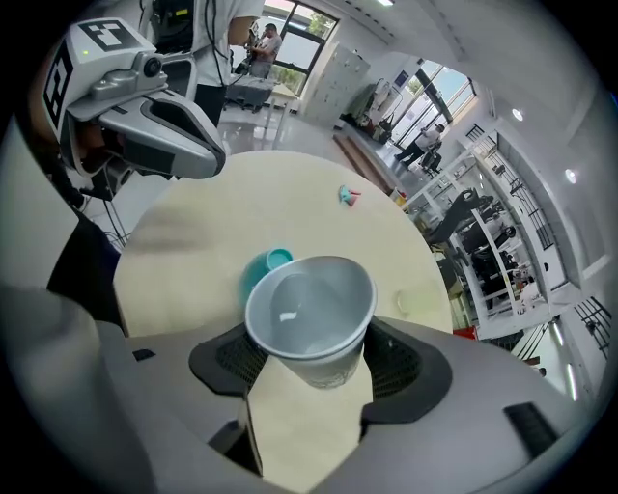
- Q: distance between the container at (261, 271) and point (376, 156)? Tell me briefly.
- 3490 mm or so.
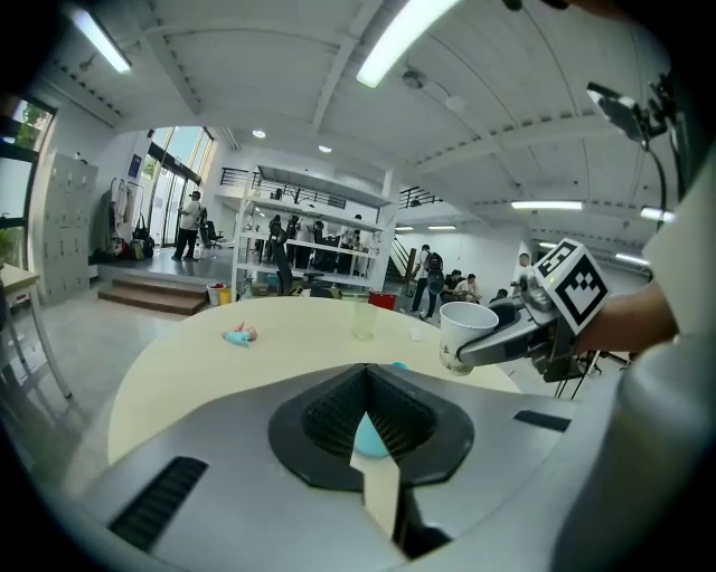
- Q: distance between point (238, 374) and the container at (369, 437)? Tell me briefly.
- 264 mm or so.
